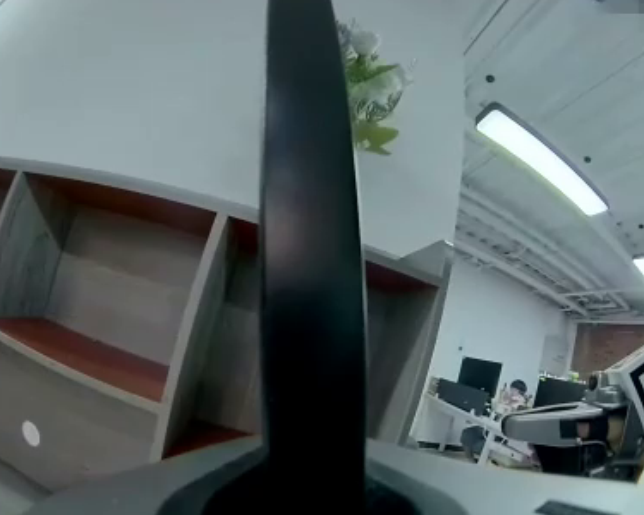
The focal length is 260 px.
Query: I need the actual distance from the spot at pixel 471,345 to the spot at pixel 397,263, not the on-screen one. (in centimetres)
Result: 380.3 cm or so.
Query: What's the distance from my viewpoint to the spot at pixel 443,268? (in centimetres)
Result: The spot at pixel 443,268 sits about 29.0 cm away.
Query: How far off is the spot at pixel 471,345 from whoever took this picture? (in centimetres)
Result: It's about 325.9 cm away.
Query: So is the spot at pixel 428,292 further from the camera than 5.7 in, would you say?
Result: Yes.
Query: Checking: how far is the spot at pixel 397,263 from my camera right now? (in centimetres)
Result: Somewhere near 27.8 cm.
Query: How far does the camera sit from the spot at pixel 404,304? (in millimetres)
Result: That's 353 mm.
